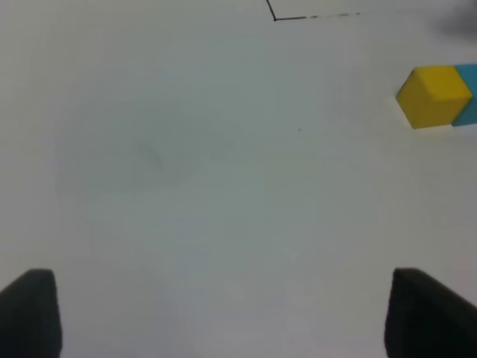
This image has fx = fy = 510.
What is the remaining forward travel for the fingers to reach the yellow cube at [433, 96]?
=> 31.8 cm in the pointing direction.
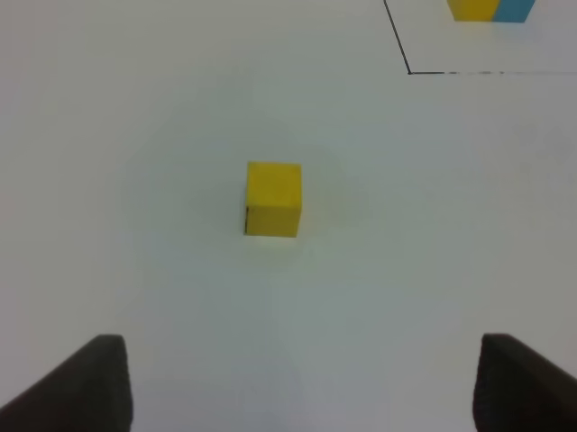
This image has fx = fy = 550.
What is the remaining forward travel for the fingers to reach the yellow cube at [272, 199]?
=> 24.7 cm in the pointing direction.
